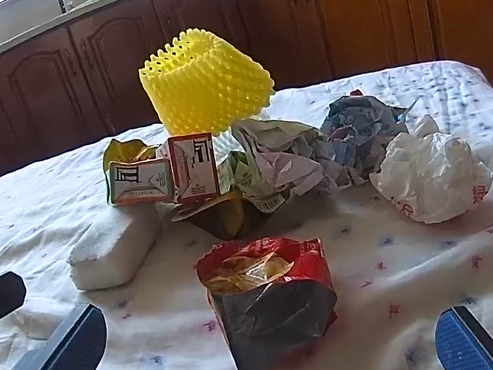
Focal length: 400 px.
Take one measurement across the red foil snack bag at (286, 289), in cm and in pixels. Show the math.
Actual size ~ 5.3 cm
Edges: (217, 319), (329, 272)
Apparent size = sqrt((329 - 217)**2 + (319 - 272)**2) = 121 px
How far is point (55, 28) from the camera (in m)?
1.31
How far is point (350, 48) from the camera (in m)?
1.17
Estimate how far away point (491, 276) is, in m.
0.18
